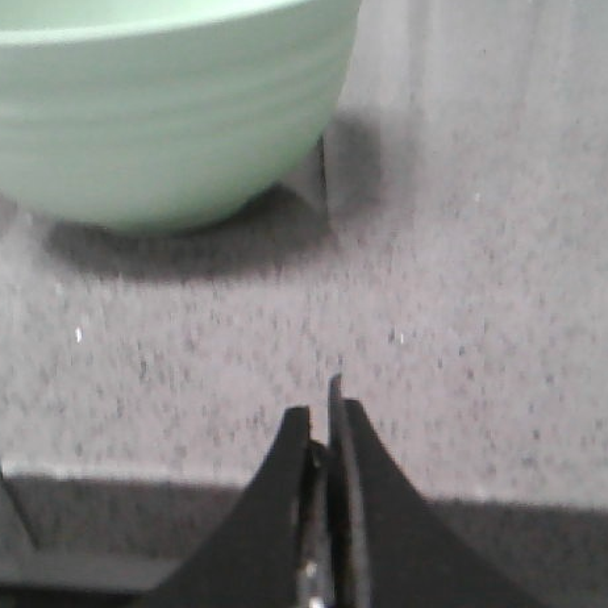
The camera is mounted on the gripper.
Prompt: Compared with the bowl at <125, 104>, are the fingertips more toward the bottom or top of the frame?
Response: The fingertips are nearer the bottom of the frame than the bowl at <125, 104>.

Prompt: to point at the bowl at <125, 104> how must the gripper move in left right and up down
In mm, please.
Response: 62 mm left and 50 mm up in the gripper's own frame.

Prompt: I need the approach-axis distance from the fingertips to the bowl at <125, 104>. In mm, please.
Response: Roughly 111 mm.

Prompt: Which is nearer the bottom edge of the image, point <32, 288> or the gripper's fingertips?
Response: The gripper's fingertips are closer to the bottom edge than point <32, 288>.

